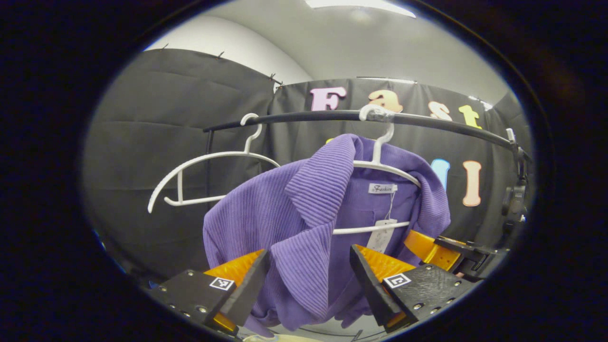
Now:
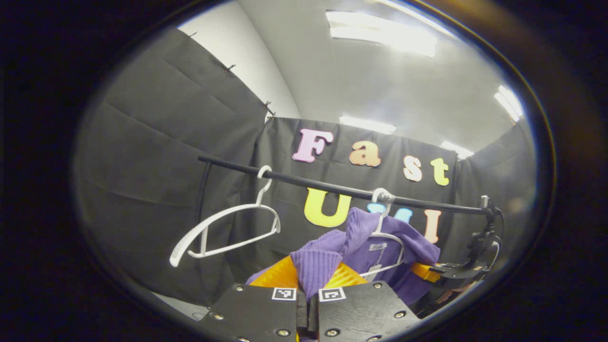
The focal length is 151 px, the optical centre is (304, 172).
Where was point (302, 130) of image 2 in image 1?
[312, 90]
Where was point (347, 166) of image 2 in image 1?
hidden
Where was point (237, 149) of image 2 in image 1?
hidden
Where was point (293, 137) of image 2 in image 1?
[304, 99]
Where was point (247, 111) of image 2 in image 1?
[252, 86]
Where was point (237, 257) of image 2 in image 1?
hidden
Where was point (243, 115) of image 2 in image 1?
[249, 90]
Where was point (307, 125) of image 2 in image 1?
[316, 85]
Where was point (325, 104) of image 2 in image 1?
[334, 66]
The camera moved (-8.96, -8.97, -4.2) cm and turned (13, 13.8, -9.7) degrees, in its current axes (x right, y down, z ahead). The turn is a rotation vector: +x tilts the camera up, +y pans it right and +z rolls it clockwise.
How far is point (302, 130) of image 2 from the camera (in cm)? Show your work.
Same point in image 1: (312, 90)
Lens distortion: too large to triangulate
Estimated depth ≈ 126.9 cm
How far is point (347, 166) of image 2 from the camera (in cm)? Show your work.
Same point in image 1: hidden, so can't triangulate
Estimated depth ≈ 110.4 cm
